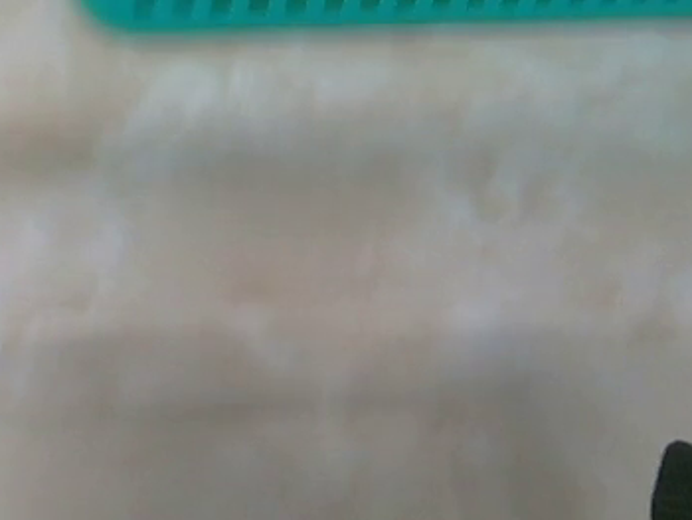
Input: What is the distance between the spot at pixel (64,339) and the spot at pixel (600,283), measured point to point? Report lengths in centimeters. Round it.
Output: About 13 cm.
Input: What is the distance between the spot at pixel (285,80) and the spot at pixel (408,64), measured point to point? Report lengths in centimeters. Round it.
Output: About 4 cm.
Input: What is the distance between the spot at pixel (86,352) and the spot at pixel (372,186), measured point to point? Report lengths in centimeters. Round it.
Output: About 8 cm.
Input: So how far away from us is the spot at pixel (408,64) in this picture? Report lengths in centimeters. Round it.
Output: About 23 cm.
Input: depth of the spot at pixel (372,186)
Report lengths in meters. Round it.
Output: About 0.20 m.
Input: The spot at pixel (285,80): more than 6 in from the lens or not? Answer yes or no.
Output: Yes.
